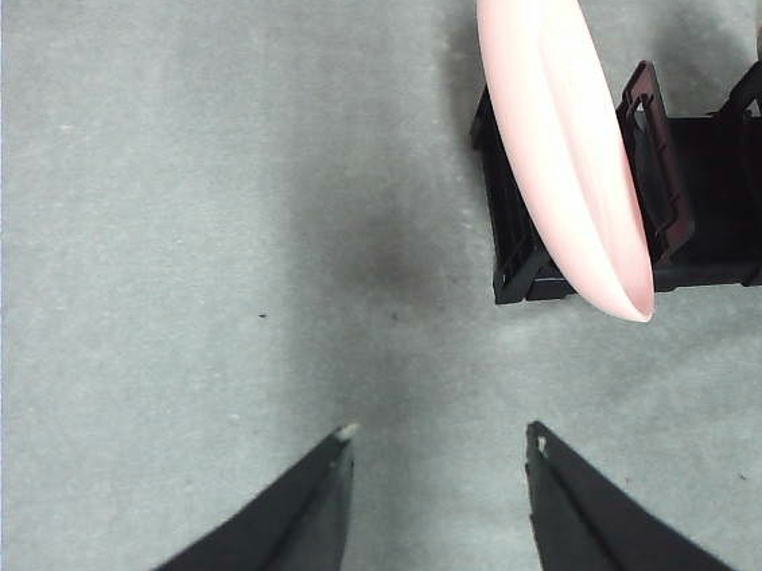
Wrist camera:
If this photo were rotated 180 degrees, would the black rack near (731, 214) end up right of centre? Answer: No
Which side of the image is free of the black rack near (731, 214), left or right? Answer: Left
